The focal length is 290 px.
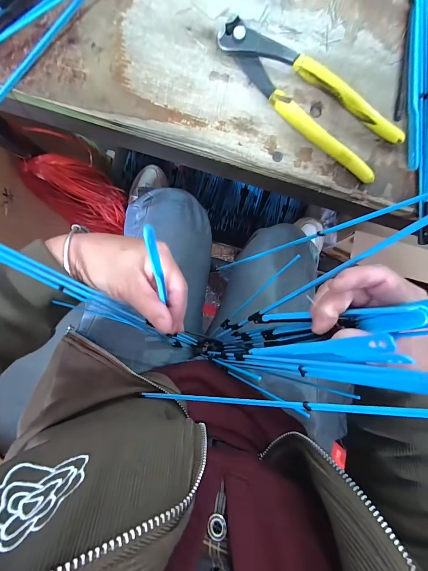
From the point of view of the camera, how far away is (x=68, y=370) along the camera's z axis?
340mm

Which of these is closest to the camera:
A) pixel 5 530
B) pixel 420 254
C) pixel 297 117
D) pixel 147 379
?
pixel 5 530

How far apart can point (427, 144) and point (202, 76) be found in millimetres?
191

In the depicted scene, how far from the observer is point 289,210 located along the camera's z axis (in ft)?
2.952

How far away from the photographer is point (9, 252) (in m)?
0.194

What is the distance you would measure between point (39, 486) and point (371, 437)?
10.05 inches

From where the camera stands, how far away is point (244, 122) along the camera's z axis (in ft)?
0.776

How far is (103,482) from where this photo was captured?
0.150 meters

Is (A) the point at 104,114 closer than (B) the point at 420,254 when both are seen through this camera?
Yes

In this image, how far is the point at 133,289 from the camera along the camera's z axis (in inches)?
9.61

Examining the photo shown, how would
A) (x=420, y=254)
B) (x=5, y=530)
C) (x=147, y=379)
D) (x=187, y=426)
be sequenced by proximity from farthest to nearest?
(x=420, y=254) → (x=147, y=379) → (x=187, y=426) → (x=5, y=530)

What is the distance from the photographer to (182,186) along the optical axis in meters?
0.918

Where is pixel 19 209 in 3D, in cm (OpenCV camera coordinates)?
(-31.0, -12.2, 46.3)

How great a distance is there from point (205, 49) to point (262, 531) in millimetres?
340

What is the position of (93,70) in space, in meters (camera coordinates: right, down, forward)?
(-0.095, -0.170, 0.229)

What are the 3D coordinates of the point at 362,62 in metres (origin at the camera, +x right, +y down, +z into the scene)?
(0.124, -0.187, 0.243)

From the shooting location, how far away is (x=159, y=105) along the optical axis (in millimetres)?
233

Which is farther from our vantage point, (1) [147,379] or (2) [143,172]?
(2) [143,172]

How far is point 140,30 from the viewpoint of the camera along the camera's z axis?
232 millimetres

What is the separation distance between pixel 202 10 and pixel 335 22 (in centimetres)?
11.0

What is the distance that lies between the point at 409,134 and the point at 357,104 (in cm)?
5.5

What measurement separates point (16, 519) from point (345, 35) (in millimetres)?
396

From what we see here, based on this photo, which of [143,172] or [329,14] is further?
[143,172]
